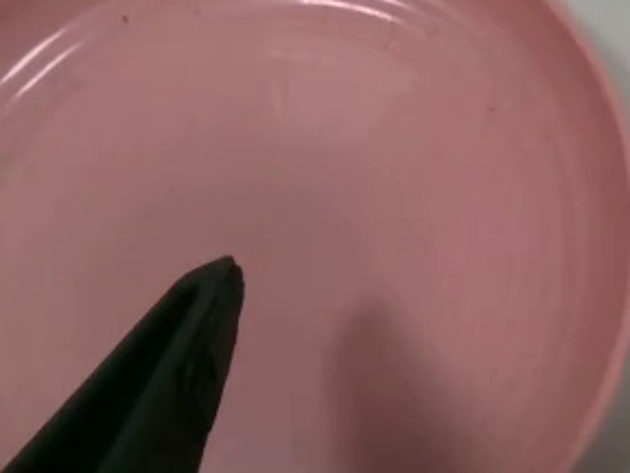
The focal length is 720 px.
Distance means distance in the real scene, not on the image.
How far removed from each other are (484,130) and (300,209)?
43mm

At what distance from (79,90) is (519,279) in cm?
11.4

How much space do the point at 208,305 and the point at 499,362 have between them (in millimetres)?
55

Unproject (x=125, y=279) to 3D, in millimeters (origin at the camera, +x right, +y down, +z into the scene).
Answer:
(-41, 10, 169)

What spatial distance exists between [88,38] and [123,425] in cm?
12.1

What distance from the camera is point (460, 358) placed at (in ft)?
0.44

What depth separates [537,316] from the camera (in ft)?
0.42

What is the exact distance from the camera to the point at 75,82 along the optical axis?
0.19 meters

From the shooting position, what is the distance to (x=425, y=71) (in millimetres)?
156

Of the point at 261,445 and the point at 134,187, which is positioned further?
the point at 134,187

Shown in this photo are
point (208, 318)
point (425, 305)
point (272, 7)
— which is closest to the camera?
point (208, 318)

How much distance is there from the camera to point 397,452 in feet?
0.44

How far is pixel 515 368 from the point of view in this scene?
125 millimetres

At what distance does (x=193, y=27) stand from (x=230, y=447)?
9.8cm

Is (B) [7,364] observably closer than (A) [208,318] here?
No

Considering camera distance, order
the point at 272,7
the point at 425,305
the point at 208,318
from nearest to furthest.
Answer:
the point at 208,318 < the point at 425,305 < the point at 272,7

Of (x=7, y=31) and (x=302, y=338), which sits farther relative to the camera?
(x=7, y=31)

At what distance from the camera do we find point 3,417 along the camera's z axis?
0.16 m

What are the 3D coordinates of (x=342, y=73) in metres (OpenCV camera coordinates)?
(0.007, -0.036, 0.164)

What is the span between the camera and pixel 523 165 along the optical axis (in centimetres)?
14.1

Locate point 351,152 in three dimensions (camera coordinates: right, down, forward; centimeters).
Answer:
(0.8, -1.8, 15.9)

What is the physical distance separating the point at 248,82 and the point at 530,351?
0.09 metres

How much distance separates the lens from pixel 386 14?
16.2 centimetres
